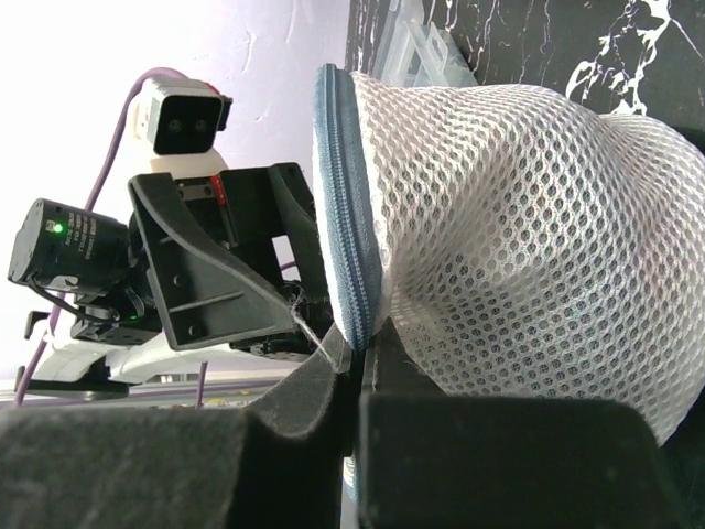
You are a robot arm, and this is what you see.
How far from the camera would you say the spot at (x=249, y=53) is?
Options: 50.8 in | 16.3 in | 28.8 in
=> 28.8 in
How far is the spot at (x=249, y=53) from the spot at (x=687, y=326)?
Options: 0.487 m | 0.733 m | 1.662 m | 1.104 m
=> 0.733 m
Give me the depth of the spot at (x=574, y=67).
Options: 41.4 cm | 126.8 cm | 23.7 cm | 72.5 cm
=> 23.7 cm
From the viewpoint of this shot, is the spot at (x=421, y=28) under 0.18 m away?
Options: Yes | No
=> No
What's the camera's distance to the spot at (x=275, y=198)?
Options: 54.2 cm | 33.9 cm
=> 33.9 cm
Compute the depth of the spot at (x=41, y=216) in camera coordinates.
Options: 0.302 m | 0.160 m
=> 0.302 m
